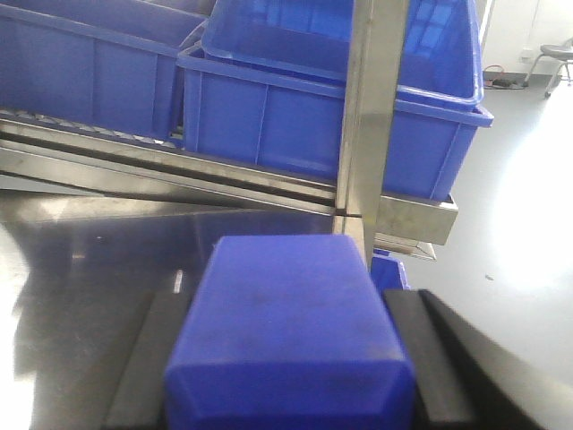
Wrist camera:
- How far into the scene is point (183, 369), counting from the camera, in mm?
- 74 mm
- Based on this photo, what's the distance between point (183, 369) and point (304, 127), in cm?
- 62.9 cm
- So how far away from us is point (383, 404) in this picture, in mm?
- 74 mm
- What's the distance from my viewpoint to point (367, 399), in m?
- 0.074 m
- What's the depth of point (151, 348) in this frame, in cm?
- 8.8 cm
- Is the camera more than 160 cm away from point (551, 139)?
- yes
